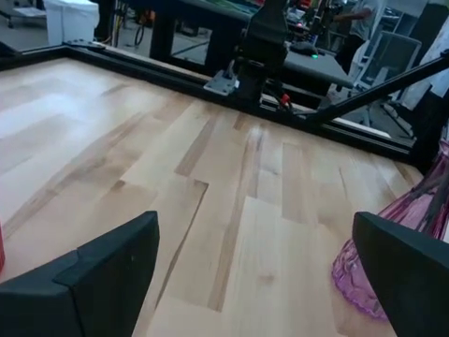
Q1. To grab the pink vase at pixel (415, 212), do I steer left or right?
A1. Right.

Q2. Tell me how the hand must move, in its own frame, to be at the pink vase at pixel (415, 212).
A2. 0.126 meters right, 0.048 meters down and 0.102 meters forward.

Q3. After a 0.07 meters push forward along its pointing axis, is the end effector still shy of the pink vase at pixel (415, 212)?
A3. Yes.

